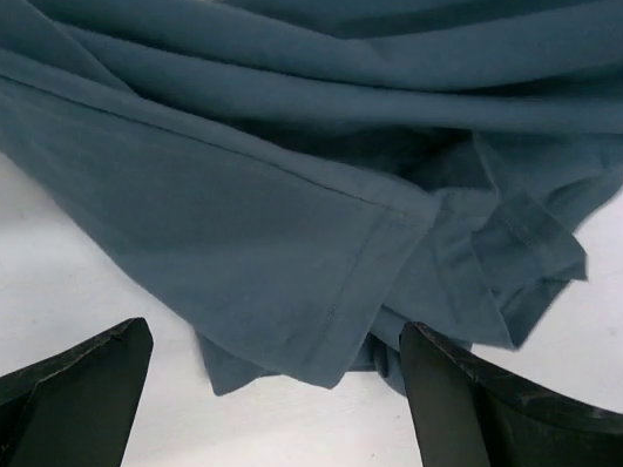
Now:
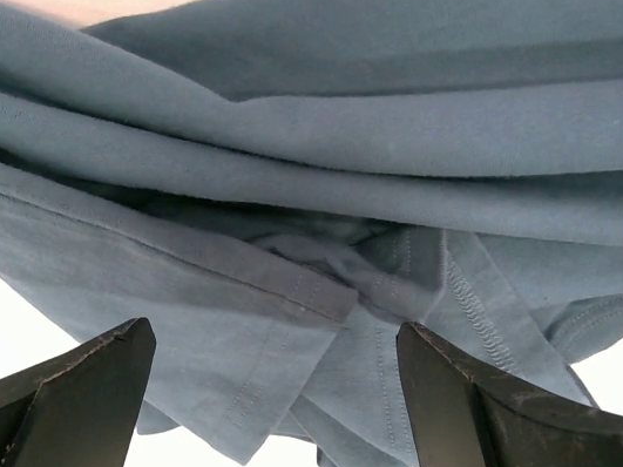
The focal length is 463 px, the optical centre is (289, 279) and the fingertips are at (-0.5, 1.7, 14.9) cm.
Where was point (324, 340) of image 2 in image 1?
[408, 246]
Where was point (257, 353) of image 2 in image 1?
[351, 268]
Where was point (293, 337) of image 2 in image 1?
[383, 246]
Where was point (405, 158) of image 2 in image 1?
[464, 75]
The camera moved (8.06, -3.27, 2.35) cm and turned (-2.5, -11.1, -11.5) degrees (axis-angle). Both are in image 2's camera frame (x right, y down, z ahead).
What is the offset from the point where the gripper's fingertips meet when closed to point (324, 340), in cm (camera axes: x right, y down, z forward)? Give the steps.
Same point in image 1: (408, 246)
Lens distortion: small
With the camera's turn undone = (408, 246) rotated by (2.5, 11.1, 11.5) degrees = (517, 258)
Shift in x = 517 - 324 = 193 px
Pixels from centre = 517 - 289 = 228 px
Depth = (focal length * move right - pixels from centre * move ahead) / shift = (463 * 8.06 - 228 * 2.35) / 193 = (3731.78 - 535.8) / 193 = 3195.98 / 193 = 16.6 cm
Right of the camera = (x - centre x) * depth / focal length = (324 - 289) * 16.6 / 463 = 1.3 cm
Down from the camera = (y - centre y) * depth / focal length = (340 - 279) * 16.6 / 463 = 2.2 cm
Offset = (right, down, depth) - fingertips = (1.3, 2.2, 16.6) - (-0.5, 1.7, 14.9) = (1.8, 0.5, 1.7) cm
Between the fingers? maybe
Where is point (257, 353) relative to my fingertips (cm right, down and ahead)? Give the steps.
Same point in image 1: (351, 268)
Lens distortion: small
With the camera's turn undone = (351, 268) rotated by (2.5, 11.1, 11.5) degrees = (449, 269)
Shift in x = 449 - 257 = 192 px
Pixels from centre = 449 - 289 = 160 px
Depth = (focal length * move right - pixels from centre * move ahead) / shift = (463 * 8.06 - 160 * 2.35) / 192 = (3731.78 - 376) / 192 = 3355.78 / 192 = 17.5 cm
Right of the camera = (x - centre x) * depth / focal length = (257 - 289) * 17.5 / 463 = -1.2 cm
Down from the camera = (y - centre y) * depth / focal length = (353 - 279) * 17.5 / 463 = 2.8 cm
Offset = (right, down, depth) - fingertips = (-1.2, 2.8, 17.5) - (-0.5, 1.7, 14.9) = (-0.7, 1.1, 2.6) cm
Between the fingers? no
